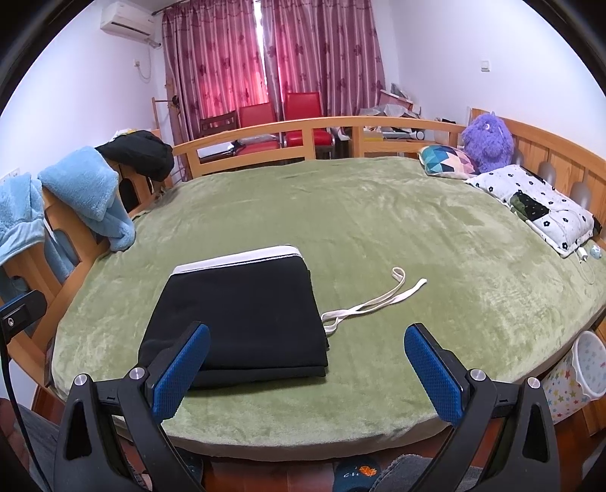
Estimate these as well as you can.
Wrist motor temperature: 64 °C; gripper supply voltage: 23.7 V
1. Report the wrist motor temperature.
The wrist motor temperature is 64 °C.
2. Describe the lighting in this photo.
Bright and fairly even
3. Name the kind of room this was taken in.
A bedroom
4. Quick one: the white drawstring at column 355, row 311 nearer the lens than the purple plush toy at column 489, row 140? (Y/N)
Y
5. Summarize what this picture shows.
Two gripper arms with blue pads reach toward a bed where a folded black cloth item with white ties lies, with pillows, a purple plush toy and curtains beyond.
